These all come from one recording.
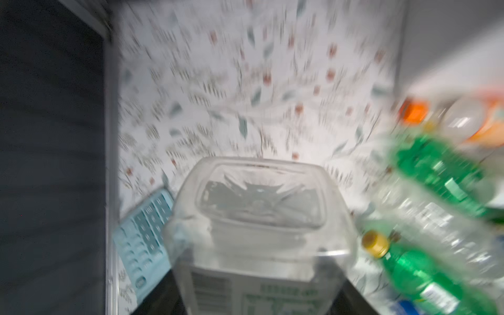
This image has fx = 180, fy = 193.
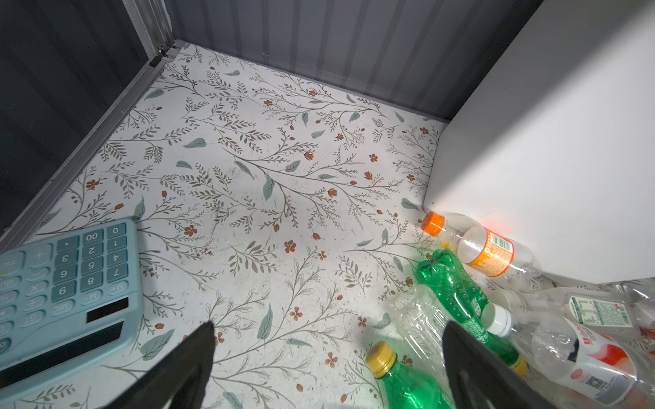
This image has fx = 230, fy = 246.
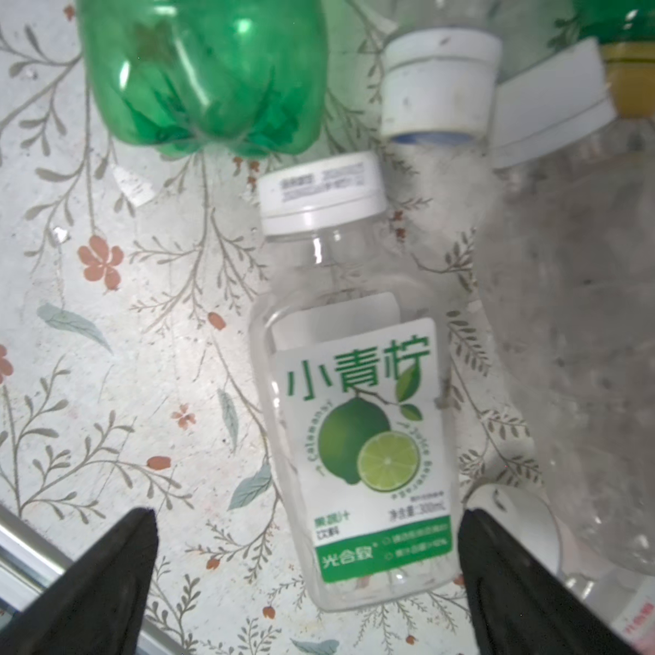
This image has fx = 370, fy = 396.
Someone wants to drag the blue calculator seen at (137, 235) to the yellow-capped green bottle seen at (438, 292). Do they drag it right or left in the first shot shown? right
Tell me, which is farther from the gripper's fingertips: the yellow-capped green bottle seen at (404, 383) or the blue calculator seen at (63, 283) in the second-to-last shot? the blue calculator
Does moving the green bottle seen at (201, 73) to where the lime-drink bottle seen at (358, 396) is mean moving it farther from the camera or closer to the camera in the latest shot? farther
